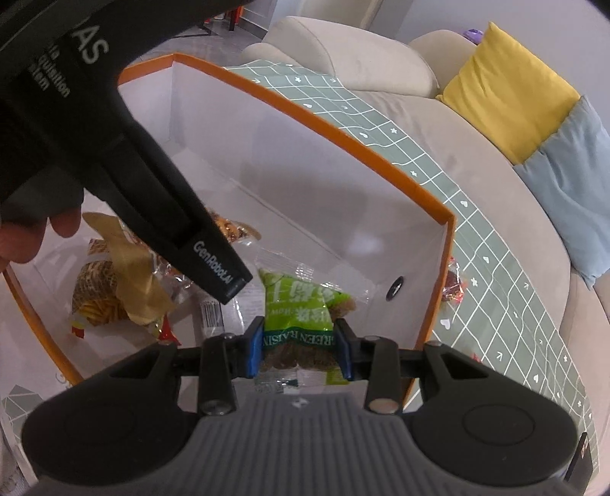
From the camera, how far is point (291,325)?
12.2 centimetres
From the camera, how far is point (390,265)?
24.5 centimetres
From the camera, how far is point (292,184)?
25.0 centimetres
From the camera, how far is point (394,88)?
68.1 centimetres
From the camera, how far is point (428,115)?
60.7 centimetres
